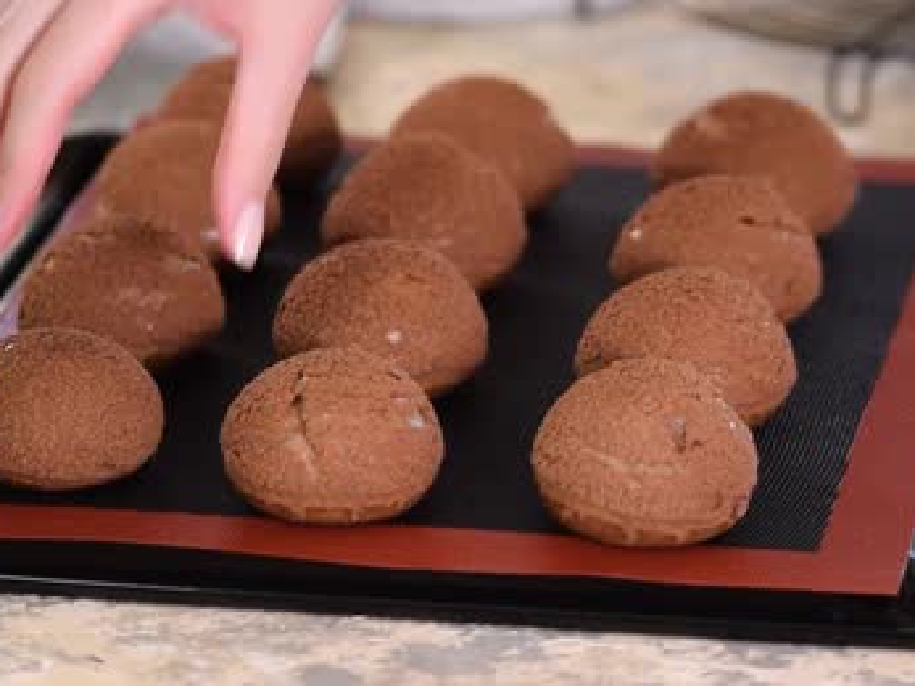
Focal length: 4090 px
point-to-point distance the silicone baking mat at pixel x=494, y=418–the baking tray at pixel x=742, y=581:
12.7 centimeters
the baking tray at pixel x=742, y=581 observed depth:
114.4 centimeters
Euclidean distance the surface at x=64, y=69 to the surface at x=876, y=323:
31.3 centimeters
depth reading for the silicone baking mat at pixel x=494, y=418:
124.2 centimeters
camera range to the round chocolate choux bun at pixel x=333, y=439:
116.4 centimeters
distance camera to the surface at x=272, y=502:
117.0 centimeters
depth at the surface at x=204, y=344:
128.6 centimeters
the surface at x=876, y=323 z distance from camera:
132.1 centimeters
